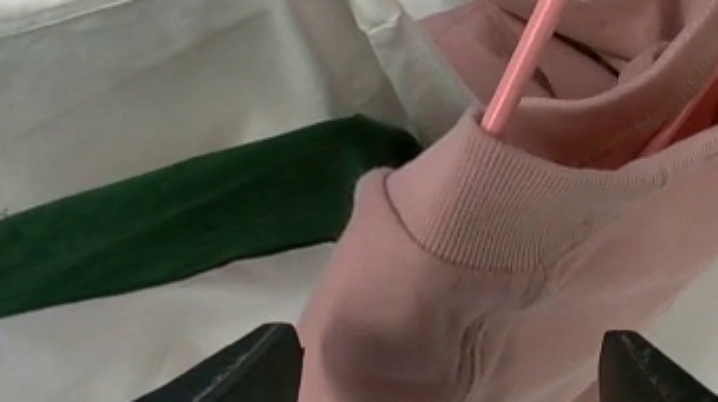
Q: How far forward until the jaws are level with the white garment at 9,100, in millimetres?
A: 146
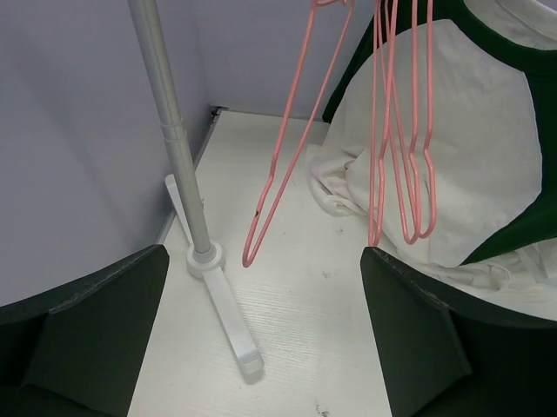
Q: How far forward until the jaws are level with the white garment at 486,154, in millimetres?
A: 264
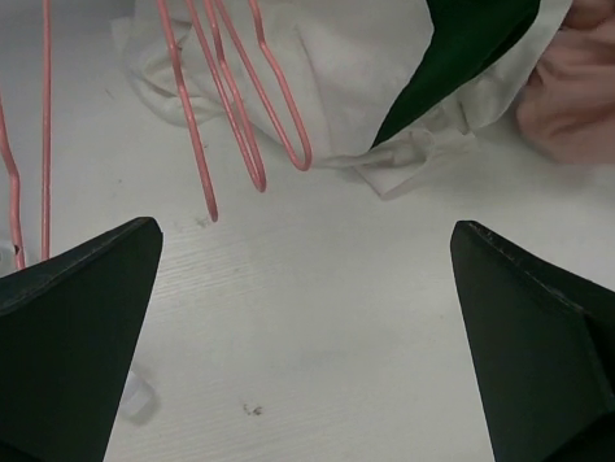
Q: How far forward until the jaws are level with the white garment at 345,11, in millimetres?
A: 362
